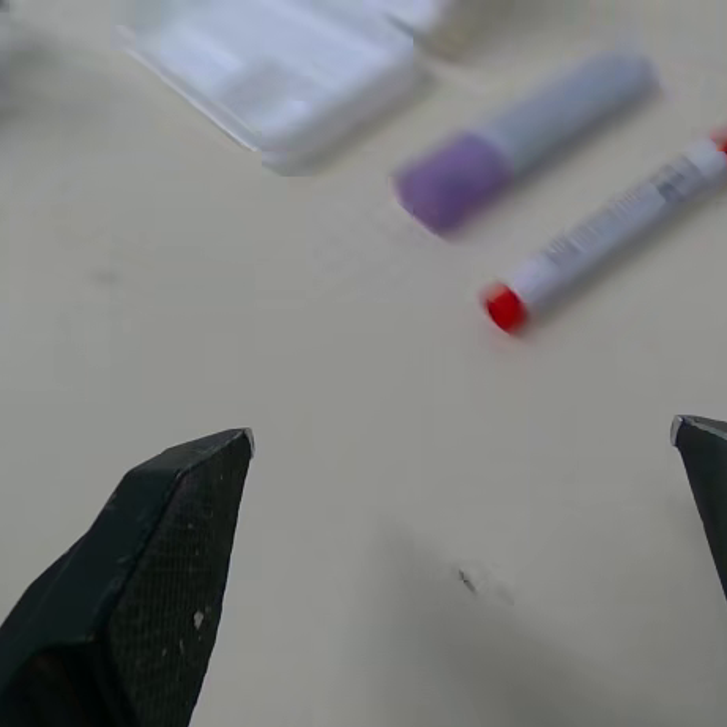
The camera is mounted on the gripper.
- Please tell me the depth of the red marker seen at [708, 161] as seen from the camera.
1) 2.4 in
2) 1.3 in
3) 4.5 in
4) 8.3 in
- 4)
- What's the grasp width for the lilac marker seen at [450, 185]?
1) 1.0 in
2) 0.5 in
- 1)
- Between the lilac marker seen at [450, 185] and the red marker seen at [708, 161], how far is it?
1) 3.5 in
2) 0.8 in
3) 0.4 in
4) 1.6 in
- 1)
